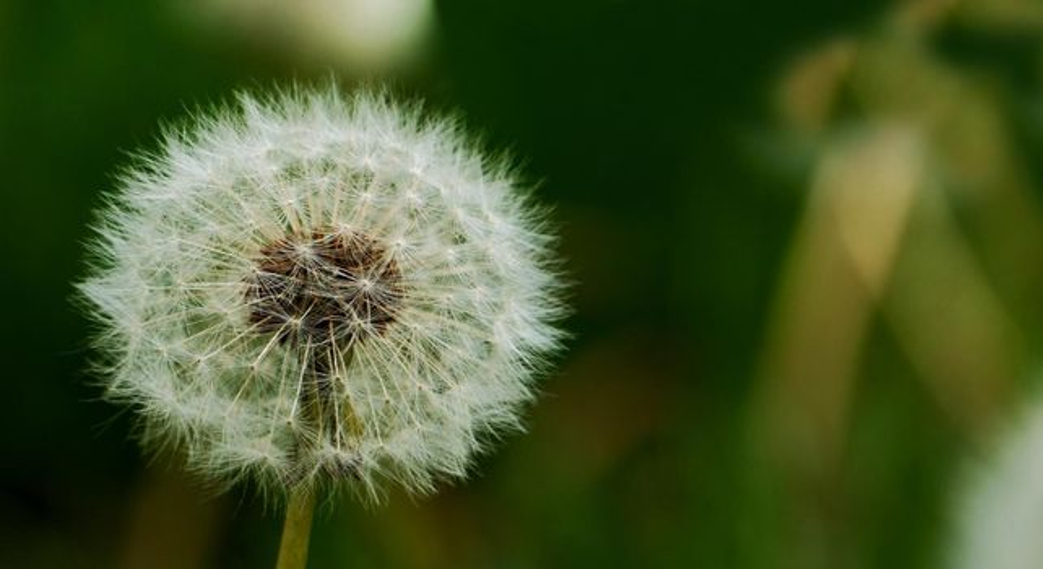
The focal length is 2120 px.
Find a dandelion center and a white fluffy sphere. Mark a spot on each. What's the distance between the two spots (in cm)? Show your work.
Dandelion center: at (324, 288), depth ≈ 19.4 cm
White fluffy sphere: at (324, 293), depth ≈ 19.3 cm
Offset in the image plane ≈ 0.0 cm
Depth offset = 19.4 - 19.3 = 0.1 cm
Straight-line distance = √(offset in the image plane² + depth offset²) = √(0.0² + 0.1²) = 0.1 cm
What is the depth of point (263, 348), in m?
0.195
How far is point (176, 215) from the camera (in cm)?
21.3
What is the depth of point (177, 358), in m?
0.205
